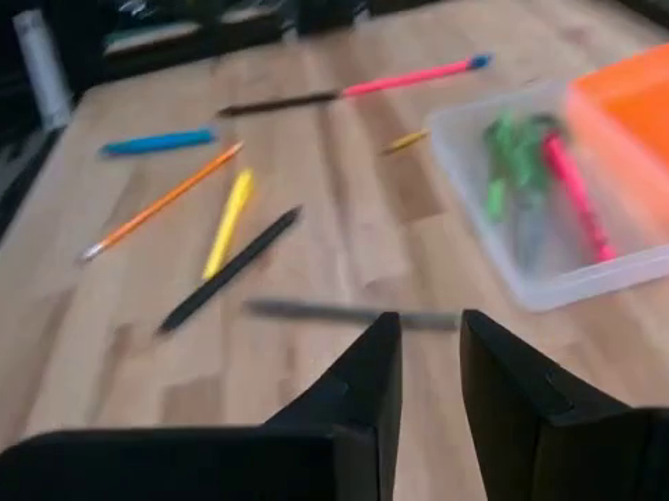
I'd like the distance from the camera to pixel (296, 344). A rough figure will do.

12 in, roughly.

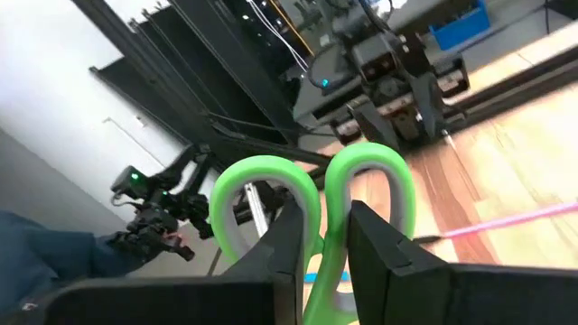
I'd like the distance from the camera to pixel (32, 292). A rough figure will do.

22 in, roughly.

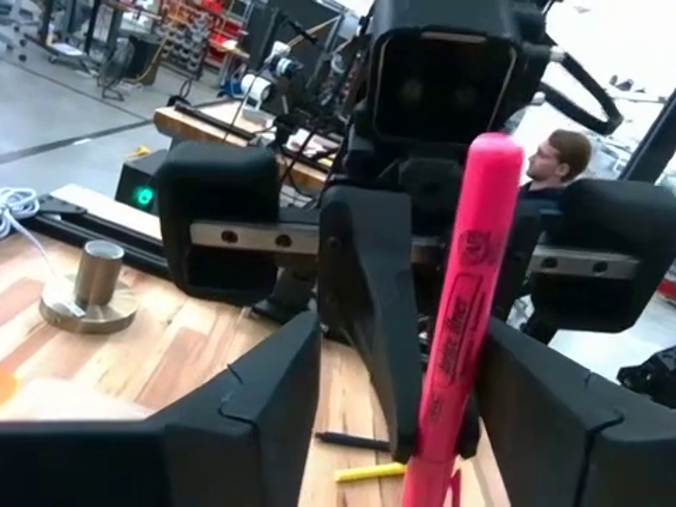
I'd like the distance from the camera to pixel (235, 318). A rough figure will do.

25 in, roughly.

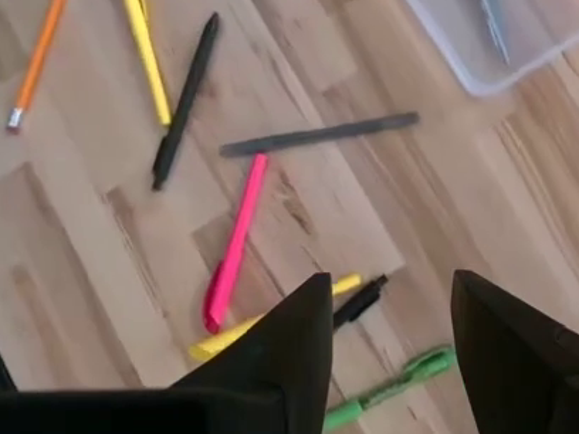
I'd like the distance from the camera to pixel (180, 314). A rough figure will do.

14 in, roughly.

